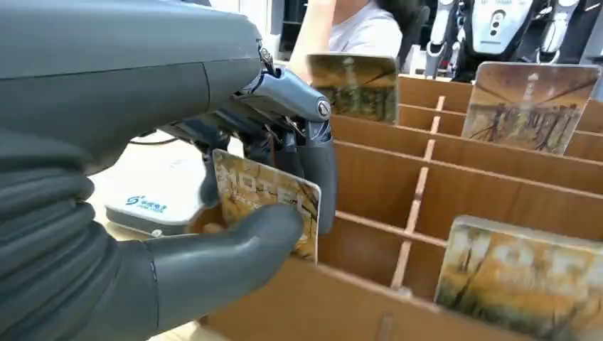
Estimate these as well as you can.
(1) What's the distance to point x=308, y=261 from the camera position? I need it in metres.
Solution: 0.125 m
(2) Estimate how far point x=308, y=261 lies from point x=576, y=303 in the physical scene. I need it in metres.
Solution: 0.086 m
(3) Estimate how far from the lens point x=576, y=303 is. I need it in metres.
Solution: 0.088 m
(4) I'm trying to figure out if point x=413, y=131 or point x=339, y=224 is closer to the camera. Which?
Solution: point x=339, y=224
(5) Which of point x=291, y=266 and point x=239, y=319 is at the greater distance from the camera?
Solution: point x=239, y=319
